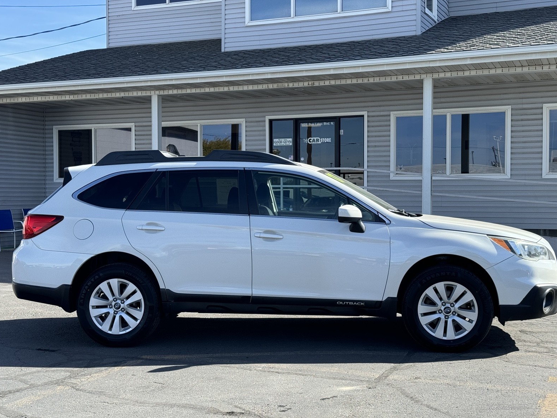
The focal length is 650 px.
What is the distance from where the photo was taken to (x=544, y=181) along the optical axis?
12.7 metres

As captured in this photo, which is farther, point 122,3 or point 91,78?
point 122,3

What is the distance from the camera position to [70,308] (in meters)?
6.02

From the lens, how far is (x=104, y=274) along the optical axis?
591 cm

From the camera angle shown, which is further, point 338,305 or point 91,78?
point 91,78

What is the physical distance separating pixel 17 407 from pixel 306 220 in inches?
109

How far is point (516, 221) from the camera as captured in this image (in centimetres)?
1293

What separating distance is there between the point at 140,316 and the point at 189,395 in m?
1.54

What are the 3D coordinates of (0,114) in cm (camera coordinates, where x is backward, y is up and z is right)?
(-1596, 234, -685)

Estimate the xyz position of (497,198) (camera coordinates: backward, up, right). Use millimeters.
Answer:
(-12371, 200, 4191)

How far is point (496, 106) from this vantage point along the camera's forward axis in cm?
1295

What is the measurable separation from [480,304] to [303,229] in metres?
1.67

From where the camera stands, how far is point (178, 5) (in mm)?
16911

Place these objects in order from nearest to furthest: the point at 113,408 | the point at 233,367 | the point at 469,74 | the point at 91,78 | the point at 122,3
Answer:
the point at 113,408
the point at 233,367
the point at 469,74
the point at 91,78
the point at 122,3

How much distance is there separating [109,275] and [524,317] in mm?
3695

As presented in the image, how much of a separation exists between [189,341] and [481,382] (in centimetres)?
277

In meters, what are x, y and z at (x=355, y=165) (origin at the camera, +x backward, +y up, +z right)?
(-14.33, 0.96, 1.70)

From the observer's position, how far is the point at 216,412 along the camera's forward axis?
4168mm

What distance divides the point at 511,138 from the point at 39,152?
38.9 feet

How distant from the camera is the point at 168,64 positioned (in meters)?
13.5

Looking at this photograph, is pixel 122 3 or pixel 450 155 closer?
pixel 450 155

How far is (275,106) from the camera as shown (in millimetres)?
14927

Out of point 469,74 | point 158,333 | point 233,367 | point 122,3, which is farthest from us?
point 122,3
